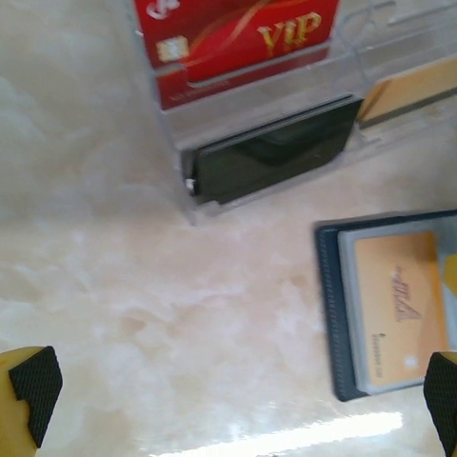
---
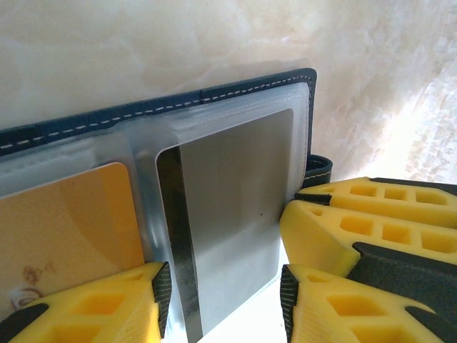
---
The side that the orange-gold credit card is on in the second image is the left.
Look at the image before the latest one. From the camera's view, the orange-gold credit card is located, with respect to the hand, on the right.
